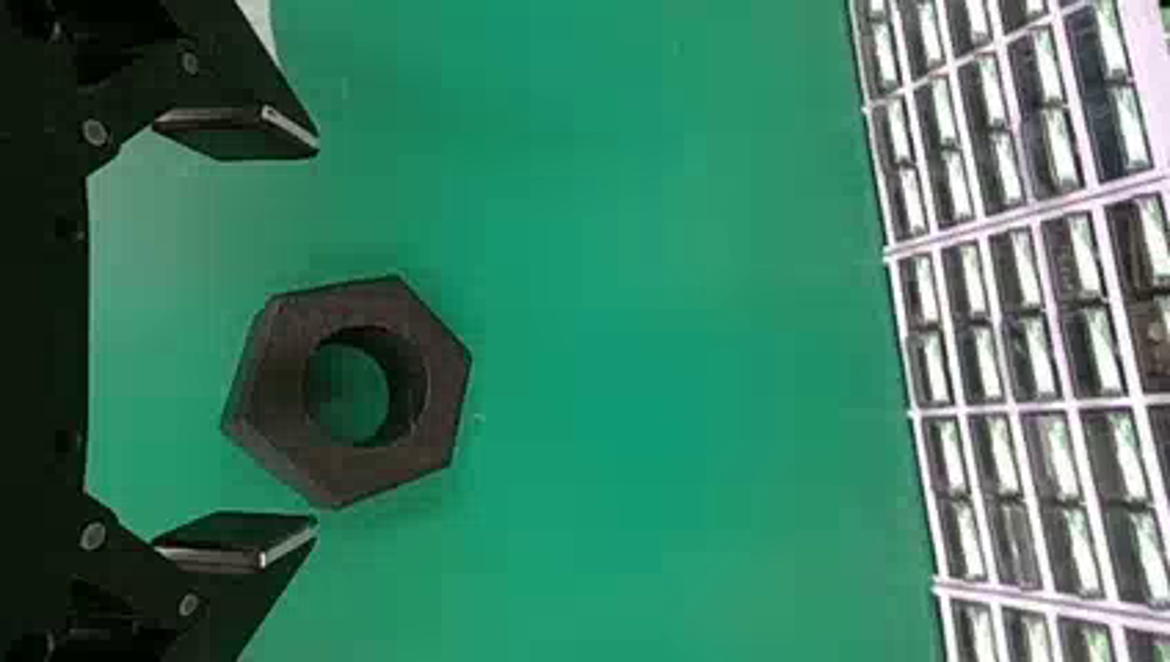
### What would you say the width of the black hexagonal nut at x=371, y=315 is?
~0.084 m

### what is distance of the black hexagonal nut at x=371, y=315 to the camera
~0.243 m

